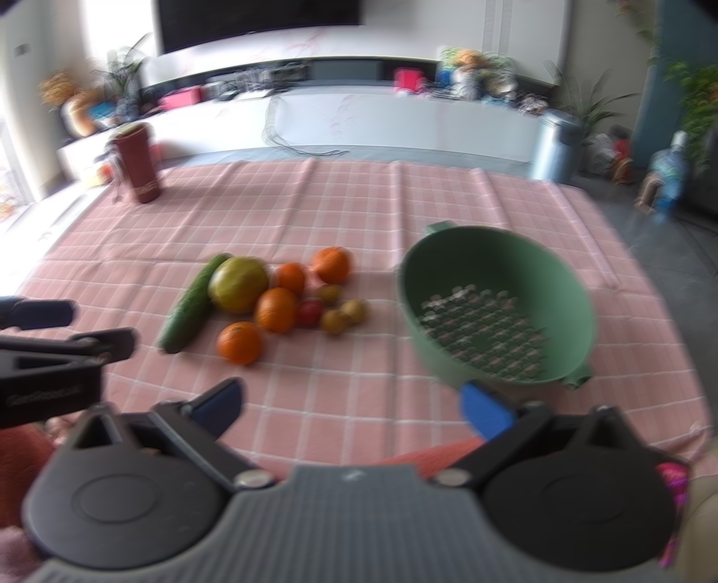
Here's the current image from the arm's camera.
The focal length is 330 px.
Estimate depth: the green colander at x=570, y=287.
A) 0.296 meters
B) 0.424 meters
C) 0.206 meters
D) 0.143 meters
A

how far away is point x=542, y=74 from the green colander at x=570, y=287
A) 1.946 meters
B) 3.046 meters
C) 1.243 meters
A

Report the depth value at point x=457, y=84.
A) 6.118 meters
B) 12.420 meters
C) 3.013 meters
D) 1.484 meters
D

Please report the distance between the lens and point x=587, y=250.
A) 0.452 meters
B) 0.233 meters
A

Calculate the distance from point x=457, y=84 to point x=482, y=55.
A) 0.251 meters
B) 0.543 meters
A

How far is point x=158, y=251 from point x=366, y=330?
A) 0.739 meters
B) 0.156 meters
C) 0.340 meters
C

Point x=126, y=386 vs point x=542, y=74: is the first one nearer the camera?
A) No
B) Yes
B

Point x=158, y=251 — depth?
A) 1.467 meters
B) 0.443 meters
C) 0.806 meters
B

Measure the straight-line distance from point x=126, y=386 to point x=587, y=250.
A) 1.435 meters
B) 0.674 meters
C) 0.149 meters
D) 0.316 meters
B

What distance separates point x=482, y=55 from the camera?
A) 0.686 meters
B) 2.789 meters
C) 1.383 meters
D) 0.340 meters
C

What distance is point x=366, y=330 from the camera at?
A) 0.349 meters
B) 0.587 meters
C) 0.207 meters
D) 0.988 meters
A

